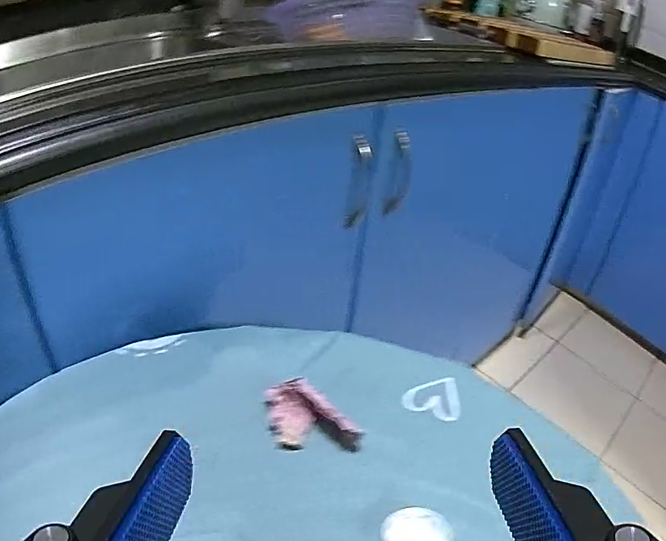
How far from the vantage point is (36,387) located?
1.153ft

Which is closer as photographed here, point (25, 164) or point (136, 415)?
point (25, 164)

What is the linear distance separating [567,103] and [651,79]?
0.575 m

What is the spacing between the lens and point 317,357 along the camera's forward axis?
1.341 feet

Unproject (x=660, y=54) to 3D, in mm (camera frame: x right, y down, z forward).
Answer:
(1213, -846, 1456)

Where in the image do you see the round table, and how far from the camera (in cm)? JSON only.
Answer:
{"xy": [18, 445], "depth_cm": 30.0}

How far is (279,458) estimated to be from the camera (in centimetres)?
32.3

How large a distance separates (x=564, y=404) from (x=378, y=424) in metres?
1.030

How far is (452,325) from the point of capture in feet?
3.230

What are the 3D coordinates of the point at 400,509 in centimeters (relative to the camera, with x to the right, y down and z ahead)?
(4.4, 15.4, 29.6)

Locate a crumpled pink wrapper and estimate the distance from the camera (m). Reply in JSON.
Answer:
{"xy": [307, 413], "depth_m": 0.345}

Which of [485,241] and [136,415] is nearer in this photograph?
[136,415]

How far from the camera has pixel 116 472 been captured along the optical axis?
29.6cm

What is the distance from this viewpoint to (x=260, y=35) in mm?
710

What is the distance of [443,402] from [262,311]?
0.775ft

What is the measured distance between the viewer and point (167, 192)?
15.01 inches

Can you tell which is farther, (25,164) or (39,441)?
(39,441)

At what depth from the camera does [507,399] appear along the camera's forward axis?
387mm

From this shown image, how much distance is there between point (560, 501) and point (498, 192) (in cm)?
79.7
